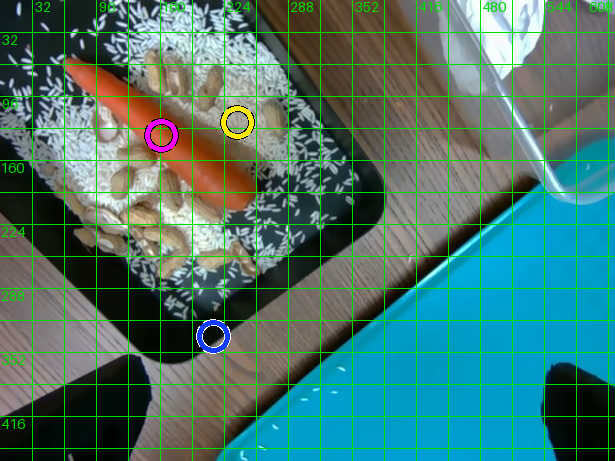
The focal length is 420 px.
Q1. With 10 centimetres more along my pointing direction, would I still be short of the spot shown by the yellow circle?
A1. yes

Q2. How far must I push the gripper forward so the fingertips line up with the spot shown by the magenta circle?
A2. 17.4 centimetres

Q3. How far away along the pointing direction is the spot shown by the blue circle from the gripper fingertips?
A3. 15.2 centimetres

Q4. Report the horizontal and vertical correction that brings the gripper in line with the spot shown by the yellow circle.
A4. left: 6.9 centimetres, then up: 1.9 centimetres

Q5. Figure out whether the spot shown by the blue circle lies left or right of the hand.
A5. left

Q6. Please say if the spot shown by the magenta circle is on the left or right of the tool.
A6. left

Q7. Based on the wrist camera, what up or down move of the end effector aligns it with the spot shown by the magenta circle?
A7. up: 1.6 centimetres

